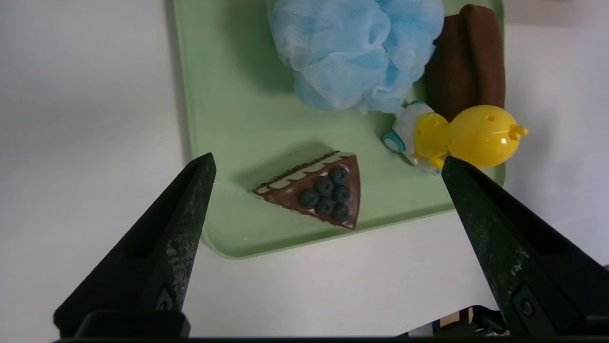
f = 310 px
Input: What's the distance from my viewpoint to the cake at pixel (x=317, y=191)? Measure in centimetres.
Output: It's 25 cm away.
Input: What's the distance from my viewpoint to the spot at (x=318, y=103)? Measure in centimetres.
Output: It's 23 cm away.
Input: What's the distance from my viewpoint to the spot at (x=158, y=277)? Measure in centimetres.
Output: It's 7 cm away.
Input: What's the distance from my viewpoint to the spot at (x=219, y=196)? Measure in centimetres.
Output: It's 27 cm away.
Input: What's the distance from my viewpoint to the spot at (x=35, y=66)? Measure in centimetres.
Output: It's 22 cm away.
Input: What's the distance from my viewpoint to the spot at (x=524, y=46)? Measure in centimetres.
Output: It's 42 cm away.
